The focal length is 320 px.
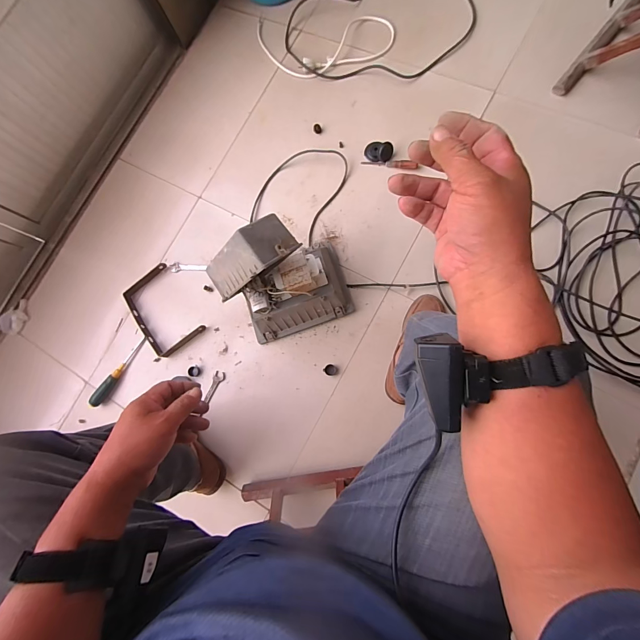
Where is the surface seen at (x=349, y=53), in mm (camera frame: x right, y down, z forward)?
(82, -732, 886)

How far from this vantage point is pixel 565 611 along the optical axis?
7.47 inches

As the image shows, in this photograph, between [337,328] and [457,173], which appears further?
[337,328]

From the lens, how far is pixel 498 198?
8.59 inches

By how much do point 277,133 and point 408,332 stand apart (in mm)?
665

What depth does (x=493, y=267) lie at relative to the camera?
227mm

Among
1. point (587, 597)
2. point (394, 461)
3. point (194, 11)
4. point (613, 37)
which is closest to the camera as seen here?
point (587, 597)

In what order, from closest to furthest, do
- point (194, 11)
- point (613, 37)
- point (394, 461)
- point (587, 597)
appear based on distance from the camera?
point (587, 597), point (394, 461), point (613, 37), point (194, 11)

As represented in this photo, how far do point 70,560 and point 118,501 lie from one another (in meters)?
0.054

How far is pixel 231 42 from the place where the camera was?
36.90 inches

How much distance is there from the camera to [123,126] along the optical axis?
941mm

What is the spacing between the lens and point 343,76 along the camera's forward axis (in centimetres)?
88.2

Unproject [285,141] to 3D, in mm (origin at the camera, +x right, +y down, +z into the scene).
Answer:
(-96, -491, 886)

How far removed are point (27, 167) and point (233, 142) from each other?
52.7 centimetres

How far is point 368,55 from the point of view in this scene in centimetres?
88.0

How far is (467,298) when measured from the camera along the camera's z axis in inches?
9.86

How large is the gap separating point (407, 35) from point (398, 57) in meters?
0.075

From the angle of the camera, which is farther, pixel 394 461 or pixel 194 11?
pixel 194 11

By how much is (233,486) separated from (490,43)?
4.244 feet

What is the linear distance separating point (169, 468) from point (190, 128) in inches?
35.01

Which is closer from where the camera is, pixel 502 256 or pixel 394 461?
pixel 502 256

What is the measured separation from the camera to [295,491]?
2.364 feet

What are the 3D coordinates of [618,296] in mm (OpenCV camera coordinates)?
(660, -51, 713)
